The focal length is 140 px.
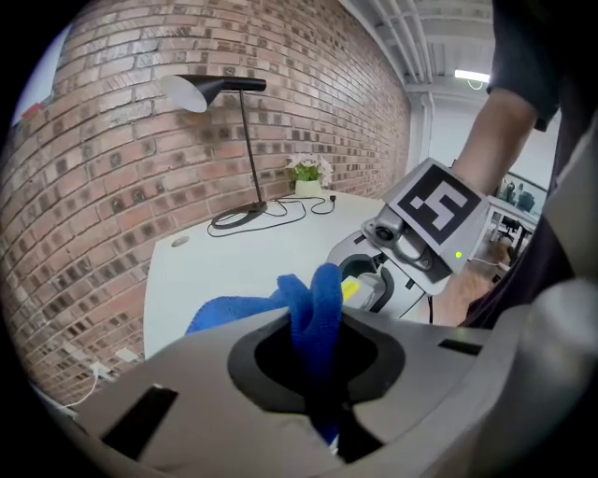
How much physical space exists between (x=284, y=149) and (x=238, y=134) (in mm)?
215

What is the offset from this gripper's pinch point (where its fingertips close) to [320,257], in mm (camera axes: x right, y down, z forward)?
(10, -6, 162)

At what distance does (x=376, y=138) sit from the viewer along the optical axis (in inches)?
47.16

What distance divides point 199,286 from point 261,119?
59.4 centimetres

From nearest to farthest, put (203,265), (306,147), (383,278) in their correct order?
(383,278) < (203,265) < (306,147)

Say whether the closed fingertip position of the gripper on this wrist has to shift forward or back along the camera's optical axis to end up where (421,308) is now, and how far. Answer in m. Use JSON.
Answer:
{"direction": "forward", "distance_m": 0.046}

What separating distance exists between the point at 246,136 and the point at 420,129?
369.0cm

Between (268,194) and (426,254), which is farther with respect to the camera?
(268,194)

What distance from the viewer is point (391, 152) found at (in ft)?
5.429

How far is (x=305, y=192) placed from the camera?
629 millimetres

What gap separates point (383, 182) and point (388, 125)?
740mm

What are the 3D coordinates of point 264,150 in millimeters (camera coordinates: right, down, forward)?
(-188, -337, 512)

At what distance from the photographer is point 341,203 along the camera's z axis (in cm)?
56.0

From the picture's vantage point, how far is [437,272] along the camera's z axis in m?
0.098

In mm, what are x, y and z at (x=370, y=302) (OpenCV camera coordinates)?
(58, 67, 123)

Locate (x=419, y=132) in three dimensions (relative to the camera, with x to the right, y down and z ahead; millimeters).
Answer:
(2352, -2207, 2207)

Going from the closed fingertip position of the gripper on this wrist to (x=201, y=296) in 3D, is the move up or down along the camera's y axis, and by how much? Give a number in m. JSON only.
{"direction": "down", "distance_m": 0.049}

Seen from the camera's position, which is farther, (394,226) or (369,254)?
(369,254)

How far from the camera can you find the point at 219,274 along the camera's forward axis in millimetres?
227

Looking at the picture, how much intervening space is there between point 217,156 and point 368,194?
1.405 meters

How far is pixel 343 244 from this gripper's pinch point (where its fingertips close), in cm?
7.4

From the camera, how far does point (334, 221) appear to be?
41.0 centimetres

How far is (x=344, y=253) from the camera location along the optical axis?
0.157 meters

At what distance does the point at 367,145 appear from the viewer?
110.6 cm

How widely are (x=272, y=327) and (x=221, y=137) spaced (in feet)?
1.858

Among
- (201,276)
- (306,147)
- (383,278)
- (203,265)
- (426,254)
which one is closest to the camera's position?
(426,254)

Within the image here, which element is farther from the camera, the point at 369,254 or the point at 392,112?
the point at 392,112
